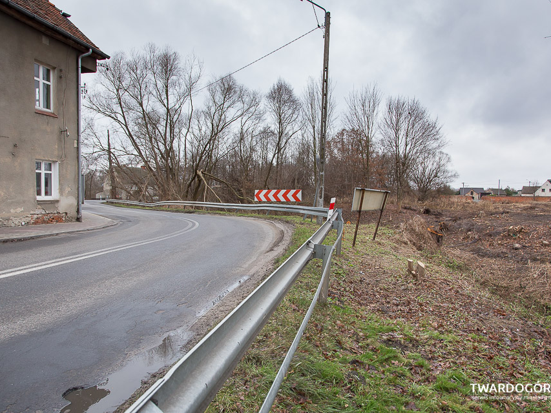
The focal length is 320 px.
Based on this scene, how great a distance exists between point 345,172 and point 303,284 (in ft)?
79.6

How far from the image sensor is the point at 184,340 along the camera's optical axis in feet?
10.3

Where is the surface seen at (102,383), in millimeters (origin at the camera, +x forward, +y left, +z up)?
(2459, 1281, -1316)

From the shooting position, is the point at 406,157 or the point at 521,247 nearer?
the point at 521,247

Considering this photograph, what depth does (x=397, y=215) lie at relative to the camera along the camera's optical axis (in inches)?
798

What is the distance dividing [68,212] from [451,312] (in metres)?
13.3

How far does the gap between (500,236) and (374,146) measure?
14240 millimetres

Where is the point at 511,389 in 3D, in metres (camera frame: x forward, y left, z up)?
(3.17, -2.38, -1.85)

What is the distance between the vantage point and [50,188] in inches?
477

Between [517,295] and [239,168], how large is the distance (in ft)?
103

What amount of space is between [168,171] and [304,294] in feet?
90.8

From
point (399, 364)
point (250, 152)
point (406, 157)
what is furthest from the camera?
point (250, 152)

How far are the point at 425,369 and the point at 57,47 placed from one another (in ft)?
49.0

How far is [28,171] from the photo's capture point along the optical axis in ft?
36.3

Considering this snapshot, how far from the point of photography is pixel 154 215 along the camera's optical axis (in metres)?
18.0

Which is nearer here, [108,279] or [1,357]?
[1,357]

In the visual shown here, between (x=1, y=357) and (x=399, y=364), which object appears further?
(x=399, y=364)

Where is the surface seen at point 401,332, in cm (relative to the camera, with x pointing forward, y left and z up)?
(398, -158, -157)

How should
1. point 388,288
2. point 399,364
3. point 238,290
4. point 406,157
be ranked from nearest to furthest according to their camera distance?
point 399,364 < point 238,290 < point 388,288 < point 406,157

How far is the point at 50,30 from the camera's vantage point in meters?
11.5

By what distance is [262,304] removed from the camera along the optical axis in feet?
6.86

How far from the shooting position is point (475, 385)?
10.2ft

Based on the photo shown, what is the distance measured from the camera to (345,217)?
69.8 ft
